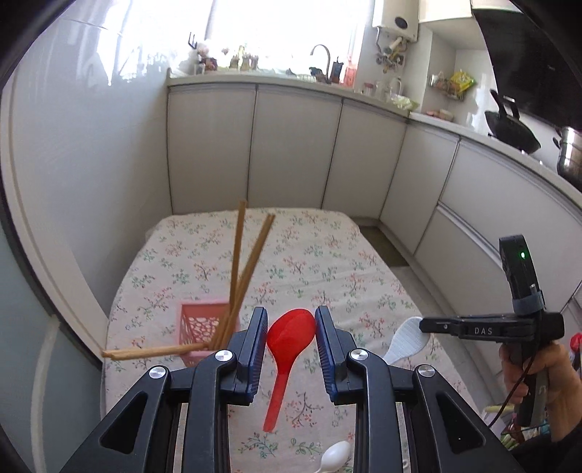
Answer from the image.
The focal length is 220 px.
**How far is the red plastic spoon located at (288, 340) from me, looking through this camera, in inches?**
4.4 in.

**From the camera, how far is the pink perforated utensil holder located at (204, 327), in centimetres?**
28.7 cm.

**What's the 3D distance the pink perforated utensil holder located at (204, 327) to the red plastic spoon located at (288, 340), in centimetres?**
22.1 cm.

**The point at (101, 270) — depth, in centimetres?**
41.0 cm.

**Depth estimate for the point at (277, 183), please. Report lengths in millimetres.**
1070 mm.

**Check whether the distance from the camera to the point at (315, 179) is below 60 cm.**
Nope.

